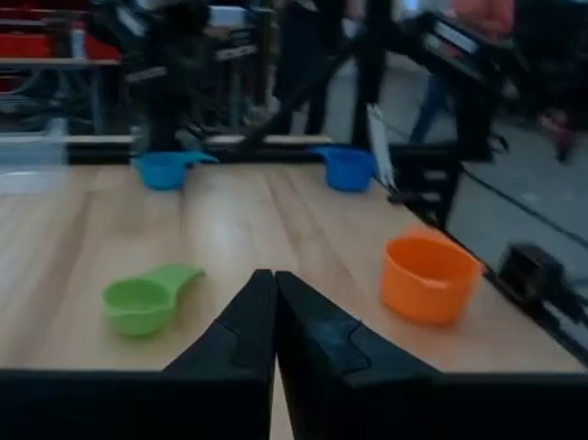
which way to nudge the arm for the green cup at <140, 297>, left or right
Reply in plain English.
Horizontally, the green cup at <140, 297> is offset from the gripper to the left.
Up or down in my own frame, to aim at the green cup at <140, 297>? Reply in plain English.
Judging by the wrist camera, the tool tip reaches alignment with the green cup at <140, 297> by moving down.
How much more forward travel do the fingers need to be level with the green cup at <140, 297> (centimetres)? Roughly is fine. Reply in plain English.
Depth-wise, along the approach, the green cup at <140, 297> lies in front of the fingers by 24 centimeters.
